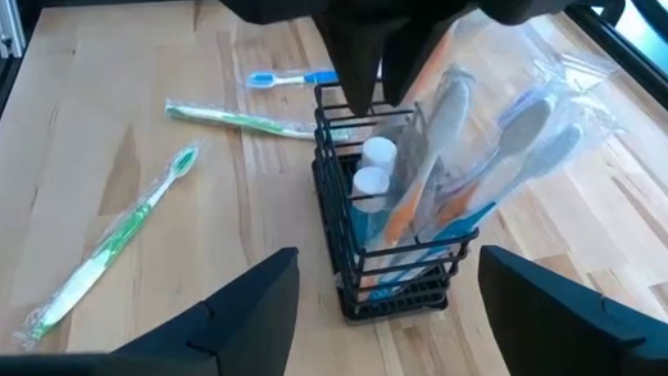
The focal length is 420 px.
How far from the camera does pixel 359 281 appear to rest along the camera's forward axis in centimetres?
25.5

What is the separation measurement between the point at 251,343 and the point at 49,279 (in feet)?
1.05

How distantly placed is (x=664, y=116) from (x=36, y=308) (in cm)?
64.9

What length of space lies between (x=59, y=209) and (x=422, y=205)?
308mm

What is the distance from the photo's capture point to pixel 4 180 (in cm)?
37.5

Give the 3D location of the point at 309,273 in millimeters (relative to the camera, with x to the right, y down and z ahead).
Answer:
(-19, 67, 328)

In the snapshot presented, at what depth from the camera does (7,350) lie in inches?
11.26

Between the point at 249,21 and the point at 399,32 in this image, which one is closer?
the point at 249,21

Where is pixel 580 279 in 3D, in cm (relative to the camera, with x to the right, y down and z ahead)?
(20.4, 7.5, 33.1)

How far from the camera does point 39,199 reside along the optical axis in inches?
14.32

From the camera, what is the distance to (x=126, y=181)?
379mm

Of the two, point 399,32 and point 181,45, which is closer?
point 399,32

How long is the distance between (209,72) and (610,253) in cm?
44.7

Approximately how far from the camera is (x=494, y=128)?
19.3 centimetres

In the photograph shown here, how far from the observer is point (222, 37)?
52.5cm

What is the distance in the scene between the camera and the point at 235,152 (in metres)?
0.41

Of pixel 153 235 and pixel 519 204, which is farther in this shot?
pixel 519 204

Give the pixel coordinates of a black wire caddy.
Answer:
(390, 248)
